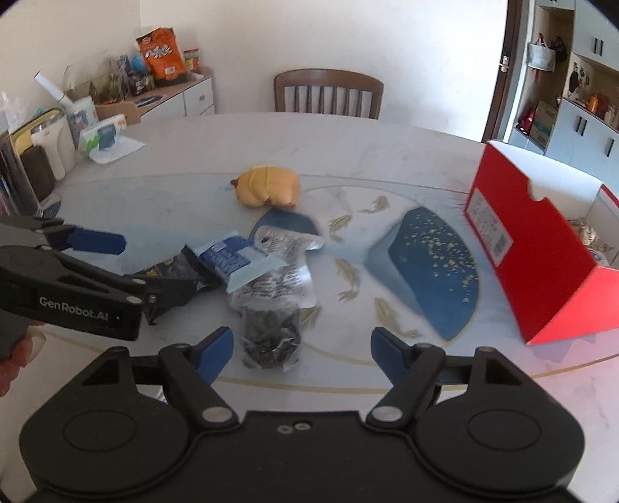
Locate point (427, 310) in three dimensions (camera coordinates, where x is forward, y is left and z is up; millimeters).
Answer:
(234, -108, -39)

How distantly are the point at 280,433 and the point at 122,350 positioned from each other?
0.218 feet

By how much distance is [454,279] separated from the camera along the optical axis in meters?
0.260

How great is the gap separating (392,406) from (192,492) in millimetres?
47

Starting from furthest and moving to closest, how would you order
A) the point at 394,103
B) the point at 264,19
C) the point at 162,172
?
the point at 394,103 > the point at 264,19 > the point at 162,172

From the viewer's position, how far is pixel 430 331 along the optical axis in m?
0.220

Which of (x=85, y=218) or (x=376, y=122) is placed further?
(x=376, y=122)

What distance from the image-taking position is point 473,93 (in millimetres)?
967

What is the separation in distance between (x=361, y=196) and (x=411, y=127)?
35.2cm

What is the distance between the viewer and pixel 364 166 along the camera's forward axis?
0.416 meters

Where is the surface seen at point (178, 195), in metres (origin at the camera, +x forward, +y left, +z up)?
(0.355, 0.167, 0.094)

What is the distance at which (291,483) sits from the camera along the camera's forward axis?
0.037 meters

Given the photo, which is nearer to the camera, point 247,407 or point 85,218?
point 247,407

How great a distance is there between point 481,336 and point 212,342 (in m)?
0.220

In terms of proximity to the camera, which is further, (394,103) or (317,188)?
(394,103)

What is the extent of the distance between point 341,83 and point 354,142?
735 mm

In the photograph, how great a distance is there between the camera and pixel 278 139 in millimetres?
481

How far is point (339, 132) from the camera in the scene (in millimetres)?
514

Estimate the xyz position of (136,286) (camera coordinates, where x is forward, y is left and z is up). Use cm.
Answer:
(13.2, 8.6, -1.1)

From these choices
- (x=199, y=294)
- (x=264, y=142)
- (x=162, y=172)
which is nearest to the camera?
(x=199, y=294)

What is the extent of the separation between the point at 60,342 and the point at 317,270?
26.2 cm

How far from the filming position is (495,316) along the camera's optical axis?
227 millimetres

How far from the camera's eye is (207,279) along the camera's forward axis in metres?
0.233
